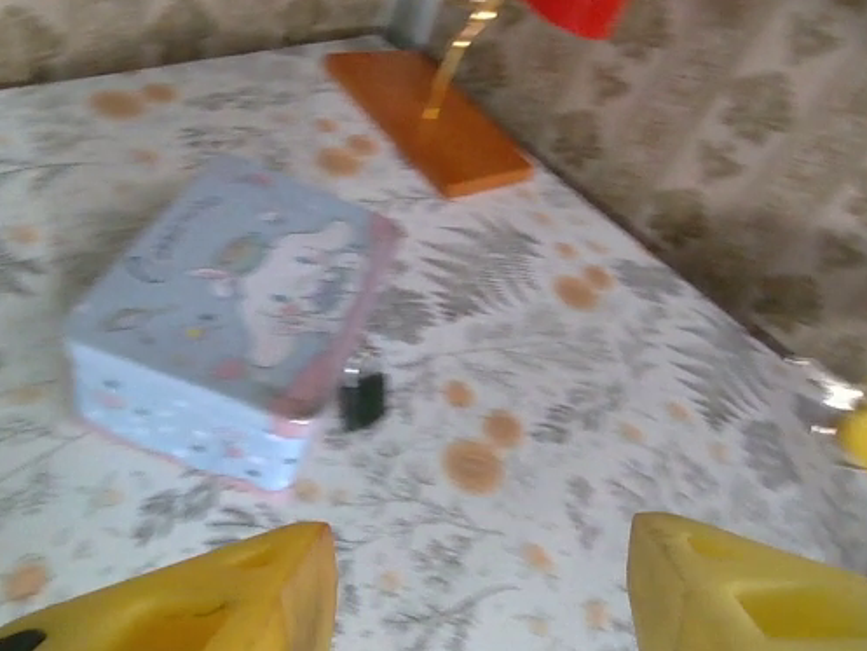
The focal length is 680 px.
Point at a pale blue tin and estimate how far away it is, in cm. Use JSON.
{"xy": [229, 320], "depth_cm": 34.5}
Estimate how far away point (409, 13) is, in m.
0.801
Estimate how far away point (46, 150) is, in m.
0.484
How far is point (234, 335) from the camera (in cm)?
33.9
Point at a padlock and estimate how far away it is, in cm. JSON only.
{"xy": [361, 398], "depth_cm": 41.3}
